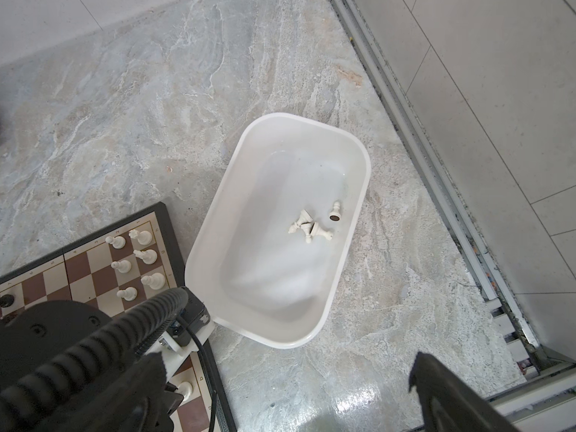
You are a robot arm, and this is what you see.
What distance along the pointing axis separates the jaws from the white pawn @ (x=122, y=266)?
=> 0.216 m
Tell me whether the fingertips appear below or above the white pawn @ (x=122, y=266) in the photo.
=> Below
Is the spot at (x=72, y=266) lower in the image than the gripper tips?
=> No
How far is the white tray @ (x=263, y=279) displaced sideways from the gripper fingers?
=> Left: 0.028 m
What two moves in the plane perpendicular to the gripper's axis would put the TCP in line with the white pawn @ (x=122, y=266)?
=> Left: 0.213 m, down: 0.110 m
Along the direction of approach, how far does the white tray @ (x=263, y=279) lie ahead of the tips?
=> 0.209 m
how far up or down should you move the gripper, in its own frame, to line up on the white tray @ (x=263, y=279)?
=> Down: 0.126 m
